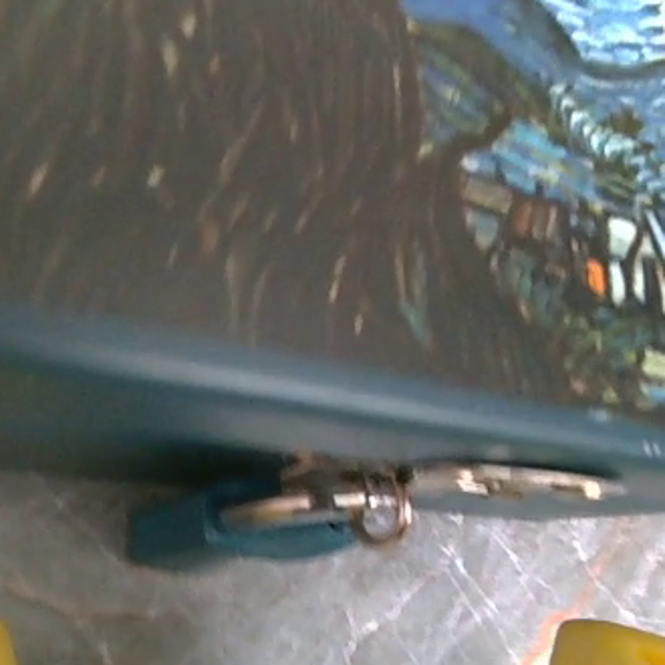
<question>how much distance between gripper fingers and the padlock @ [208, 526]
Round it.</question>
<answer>2 centimeters</answer>
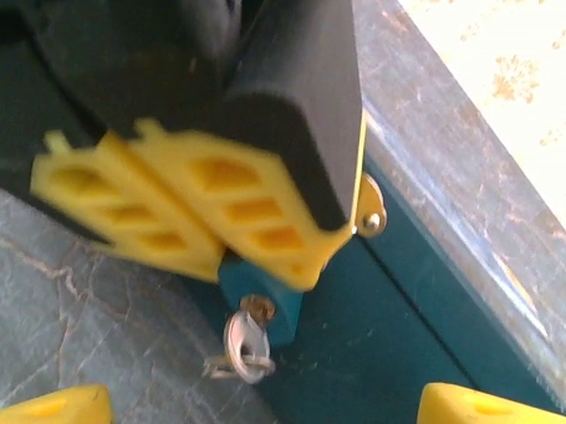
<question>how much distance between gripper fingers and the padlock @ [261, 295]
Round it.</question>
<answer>2 centimeters</answer>
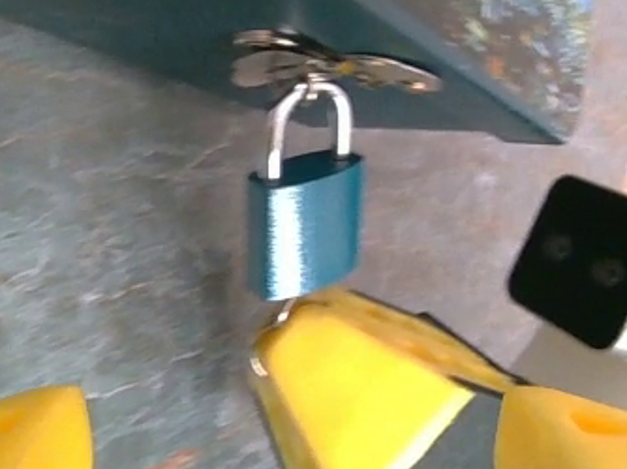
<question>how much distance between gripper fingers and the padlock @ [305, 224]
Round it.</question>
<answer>5 centimeters</answer>
